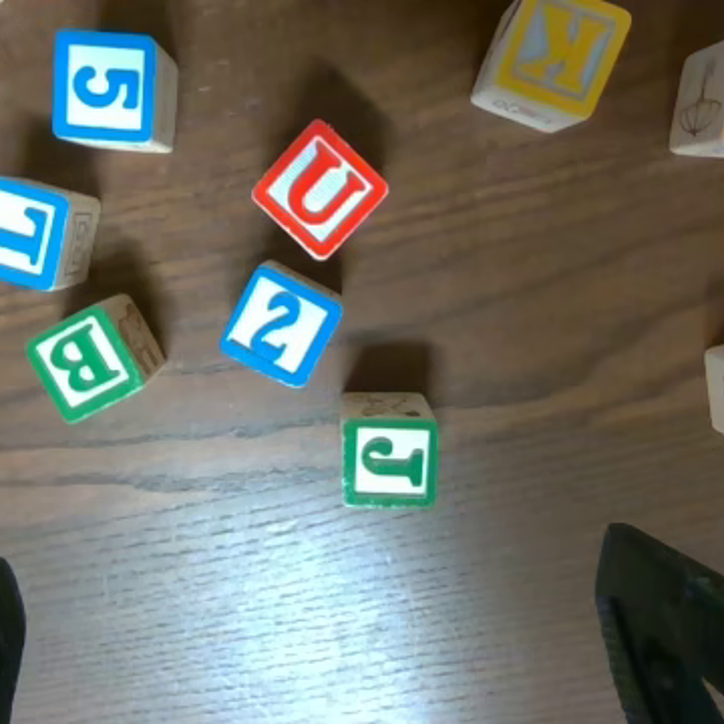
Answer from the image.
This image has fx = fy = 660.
Suppose the robot wants the cube at (560, 37) to leave its view as fast as possible. Should it rotate the camera right or left? Format: JSON
=> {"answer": "left"}
Sliding the cube at (560, 37) straight sideways out of the frame, which way is the longer trip, left or right? Format: JSON
=> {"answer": "left"}
